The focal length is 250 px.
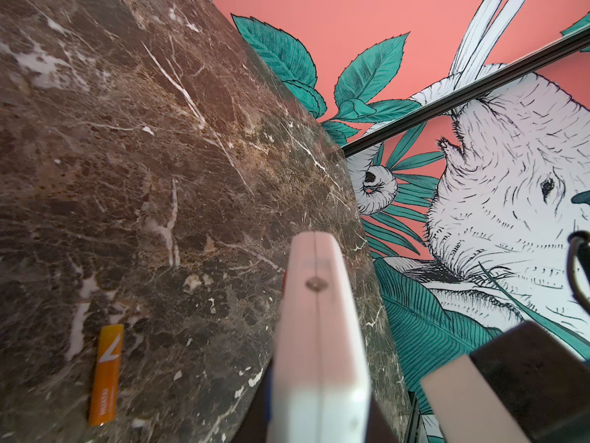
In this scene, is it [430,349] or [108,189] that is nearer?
[108,189]

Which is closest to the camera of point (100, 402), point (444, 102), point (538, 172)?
point (100, 402)

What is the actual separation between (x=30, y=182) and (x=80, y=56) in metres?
0.098

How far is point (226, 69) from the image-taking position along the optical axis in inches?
13.55

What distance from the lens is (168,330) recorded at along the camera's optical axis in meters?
0.181

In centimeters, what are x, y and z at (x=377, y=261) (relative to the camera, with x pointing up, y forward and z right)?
(-12.1, 79.5, 27.1)

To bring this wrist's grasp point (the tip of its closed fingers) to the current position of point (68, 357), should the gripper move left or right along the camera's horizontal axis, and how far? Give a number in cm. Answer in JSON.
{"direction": "left", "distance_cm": 12.0}

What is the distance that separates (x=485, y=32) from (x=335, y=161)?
0.449 m

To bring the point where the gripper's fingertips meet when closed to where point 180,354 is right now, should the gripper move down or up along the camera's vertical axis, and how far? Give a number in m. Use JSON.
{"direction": "down", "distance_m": 0.040}

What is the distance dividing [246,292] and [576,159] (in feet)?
2.754

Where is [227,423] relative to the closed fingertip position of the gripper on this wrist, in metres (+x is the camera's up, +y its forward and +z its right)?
(-0.096, 0.103, -0.056)

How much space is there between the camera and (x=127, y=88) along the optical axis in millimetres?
206

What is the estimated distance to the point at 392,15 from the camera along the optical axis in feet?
1.566

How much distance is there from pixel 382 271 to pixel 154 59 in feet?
2.439

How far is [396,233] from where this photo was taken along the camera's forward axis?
2.541ft

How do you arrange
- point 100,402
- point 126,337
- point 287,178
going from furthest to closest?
point 287,178 > point 126,337 > point 100,402

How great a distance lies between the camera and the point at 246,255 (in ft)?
0.887

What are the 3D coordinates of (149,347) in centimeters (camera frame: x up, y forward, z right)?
(-7.5, 16.8, -9.2)

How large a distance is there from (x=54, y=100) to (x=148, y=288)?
0.407 ft

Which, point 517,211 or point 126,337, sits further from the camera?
point 517,211

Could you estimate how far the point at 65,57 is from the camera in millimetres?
174

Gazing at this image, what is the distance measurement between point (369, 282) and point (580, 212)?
20.88 inches

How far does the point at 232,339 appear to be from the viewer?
22.5 cm

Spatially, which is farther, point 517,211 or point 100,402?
point 517,211

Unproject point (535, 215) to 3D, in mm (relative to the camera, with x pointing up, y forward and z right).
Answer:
(15, 596, 621)

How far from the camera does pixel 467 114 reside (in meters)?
0.710

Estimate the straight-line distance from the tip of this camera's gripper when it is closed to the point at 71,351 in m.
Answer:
0.128
